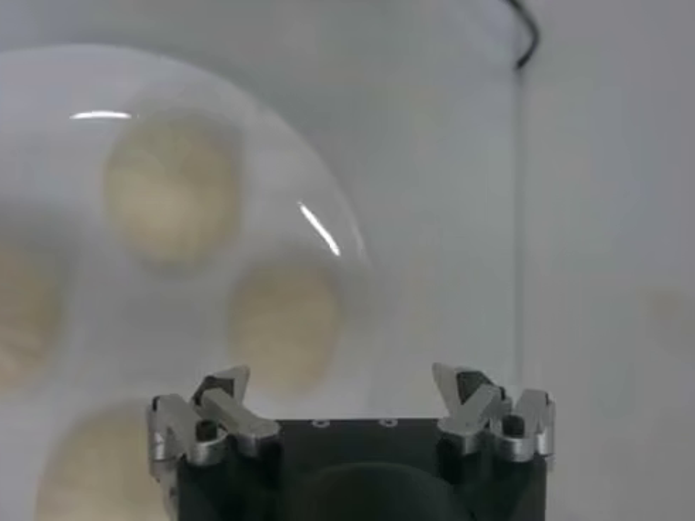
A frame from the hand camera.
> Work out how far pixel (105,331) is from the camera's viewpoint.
Around 26.1 centimetres
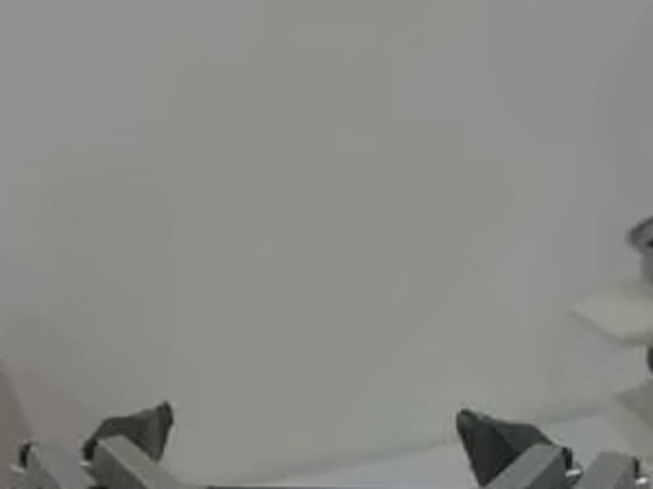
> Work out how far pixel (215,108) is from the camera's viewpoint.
Around 72.5 centimetres
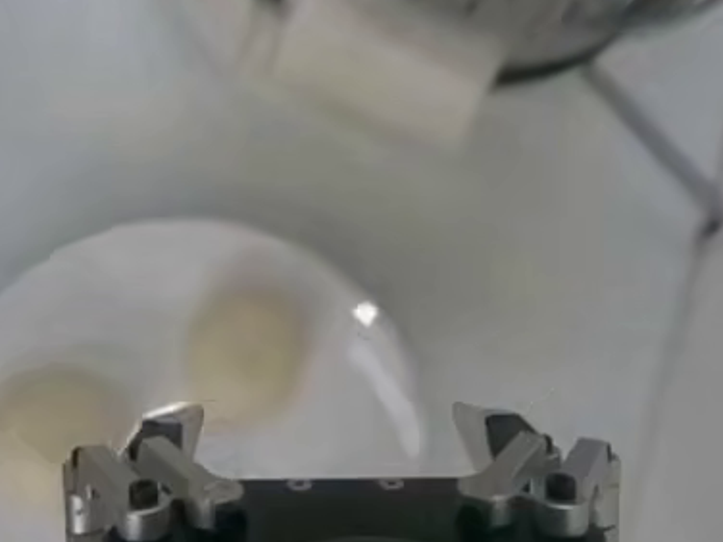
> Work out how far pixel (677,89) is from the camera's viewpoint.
Around 52.8 centimetres
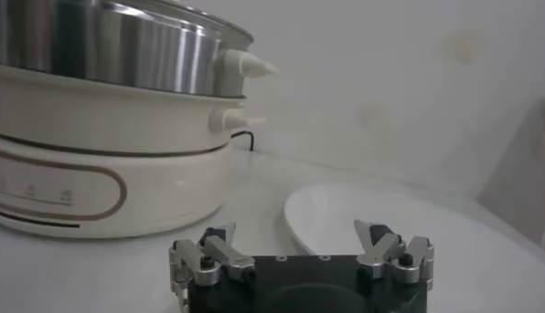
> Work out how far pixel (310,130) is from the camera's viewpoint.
Around 72.2 centimetres
